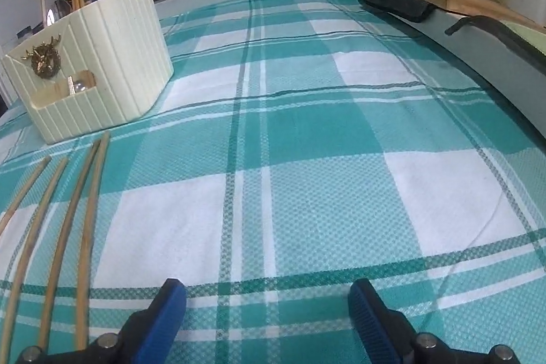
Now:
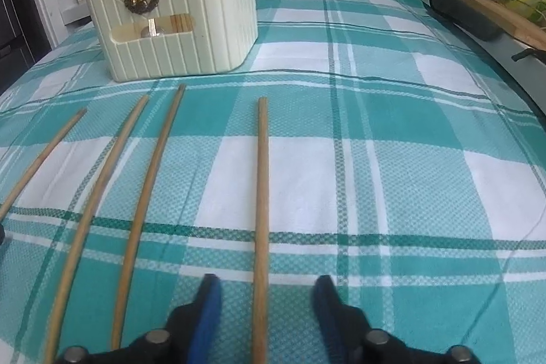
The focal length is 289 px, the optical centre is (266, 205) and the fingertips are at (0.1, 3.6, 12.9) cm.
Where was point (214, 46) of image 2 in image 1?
[118, 96]
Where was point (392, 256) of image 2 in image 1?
[281, 301]
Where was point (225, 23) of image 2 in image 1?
[123, 71]
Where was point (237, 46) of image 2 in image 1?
[142, 90]
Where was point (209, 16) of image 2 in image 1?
[105, 69]
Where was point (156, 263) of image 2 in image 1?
[64, 325]
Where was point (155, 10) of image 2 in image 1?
[60, 72]
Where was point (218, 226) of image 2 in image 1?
[111, 286]
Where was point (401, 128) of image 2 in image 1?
[305, 144]
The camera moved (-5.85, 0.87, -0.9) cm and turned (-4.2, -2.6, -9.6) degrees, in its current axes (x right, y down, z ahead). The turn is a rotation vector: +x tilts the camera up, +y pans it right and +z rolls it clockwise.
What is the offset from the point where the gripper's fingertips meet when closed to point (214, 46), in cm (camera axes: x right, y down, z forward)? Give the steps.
Match in image 1: (118, 96)
Lens distortion: too large to triangulate
Estimated depth ≈ 23.2 cm
Right of the camera ≈ -4.7 cm
Down from the camera ≈ -14.5 cm
From the fingertips = (right, down, depth) - fingertips = (-4.7, -14.5, 23.2) - (0.1, 3.6, 12.9) = (-4.8, -18.1, 10.3) cm
Would closing now pinch that exact spot? no
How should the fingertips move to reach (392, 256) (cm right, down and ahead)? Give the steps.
Match in image 1: (281, 301)
Lens distortion: too large to triangulate
Estimated depth ≈ 13.5 cm
Right of the camera ≈ 6.4 cm
Down from the camera ≈ 2.6 cm
From the fingertips = (right, down, depth) - fingertips = (6.4, 2.6, 13.5) - (0.1, 3.6, 12.9) = (6.3, -1.0, 0.6) cm
Would closing now pinch that exact spot? no
